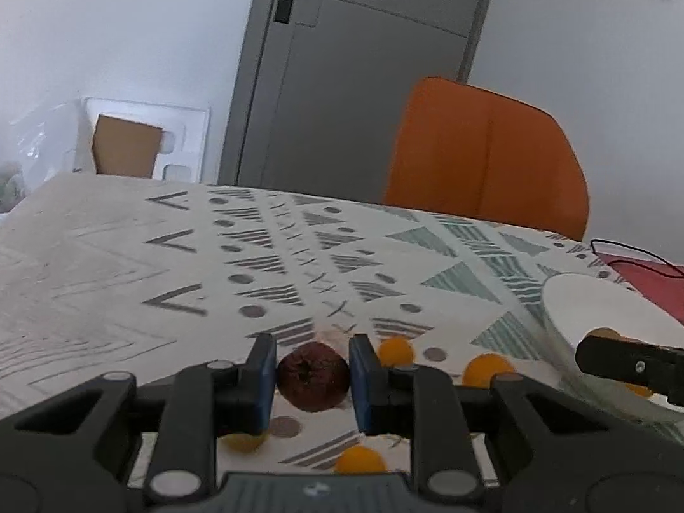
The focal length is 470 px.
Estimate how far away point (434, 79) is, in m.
0.799
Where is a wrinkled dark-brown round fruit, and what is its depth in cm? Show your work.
Location: (313, 376)
Opposite edges: (289, 403), (338, 354)
Size in pixels = √((338 − 289)² + (403 − 354)²) = 69 px
Real size ≈ 2.0 cm
Distance = focal length × real size / size in pixels = 470 × 2.0 / 69 = 13.6 cm
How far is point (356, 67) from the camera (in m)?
1.636
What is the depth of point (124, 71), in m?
1.465
